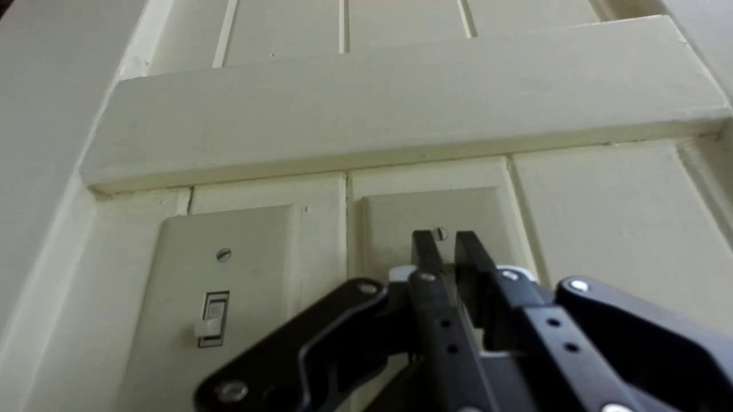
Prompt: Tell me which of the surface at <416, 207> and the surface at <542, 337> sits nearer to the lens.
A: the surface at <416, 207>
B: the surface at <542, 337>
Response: B

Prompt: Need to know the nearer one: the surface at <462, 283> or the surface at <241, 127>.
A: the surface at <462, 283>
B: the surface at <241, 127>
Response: A

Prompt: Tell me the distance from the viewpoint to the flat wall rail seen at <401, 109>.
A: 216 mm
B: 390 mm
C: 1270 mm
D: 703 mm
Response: A

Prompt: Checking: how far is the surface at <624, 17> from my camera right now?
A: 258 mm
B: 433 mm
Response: A

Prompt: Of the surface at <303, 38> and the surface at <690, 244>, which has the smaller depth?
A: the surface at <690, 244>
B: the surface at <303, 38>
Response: A

